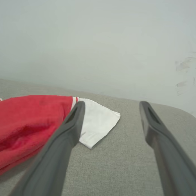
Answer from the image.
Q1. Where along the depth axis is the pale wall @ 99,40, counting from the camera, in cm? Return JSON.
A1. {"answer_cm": 55.1}

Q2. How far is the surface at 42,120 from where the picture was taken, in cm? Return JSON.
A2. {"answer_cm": 24.8}

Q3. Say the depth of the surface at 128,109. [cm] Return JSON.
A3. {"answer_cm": 39.2}

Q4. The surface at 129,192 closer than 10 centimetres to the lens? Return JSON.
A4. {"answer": false}

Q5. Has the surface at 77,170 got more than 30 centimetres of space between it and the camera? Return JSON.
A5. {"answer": false}

